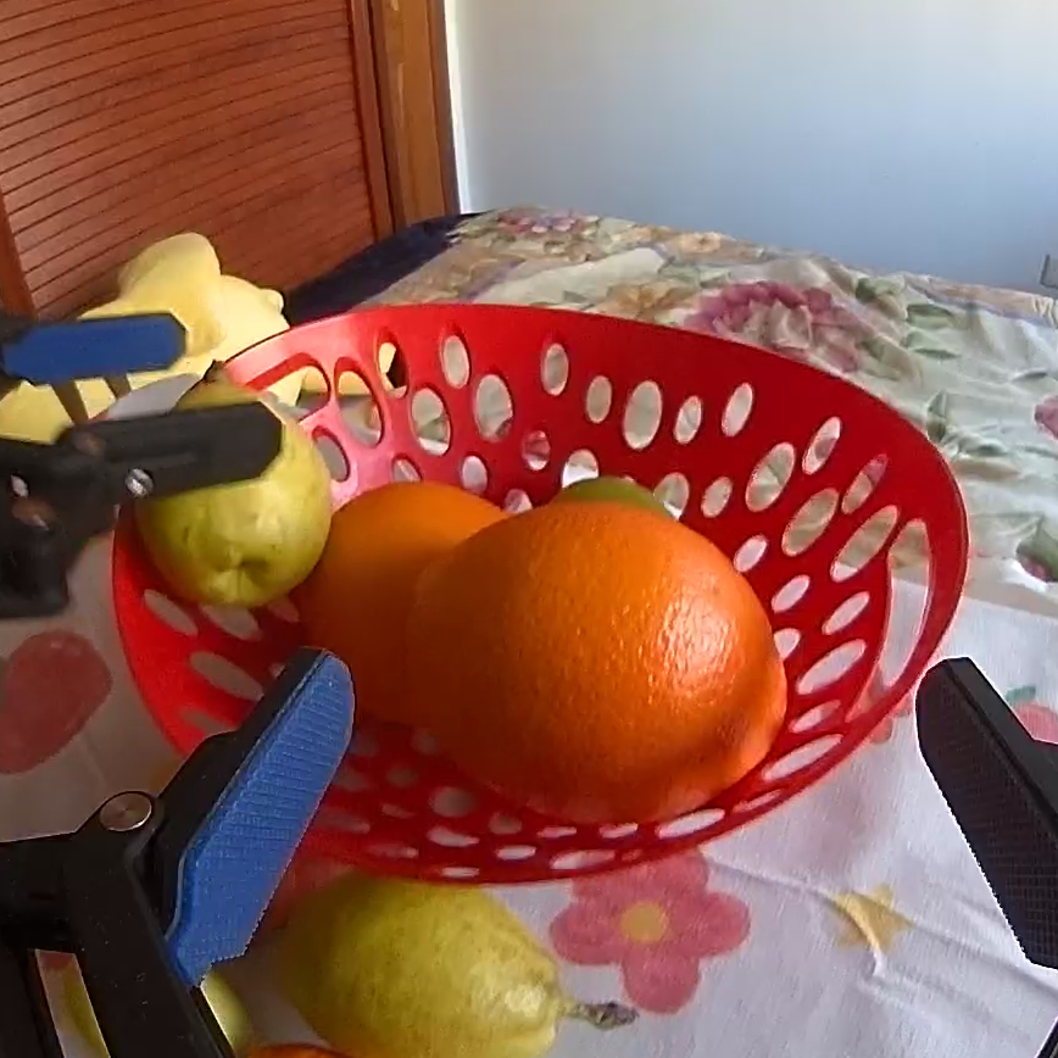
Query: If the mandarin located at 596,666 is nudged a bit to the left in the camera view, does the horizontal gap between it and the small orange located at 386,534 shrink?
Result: Yes.
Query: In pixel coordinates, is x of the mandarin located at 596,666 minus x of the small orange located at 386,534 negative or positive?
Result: Positive.
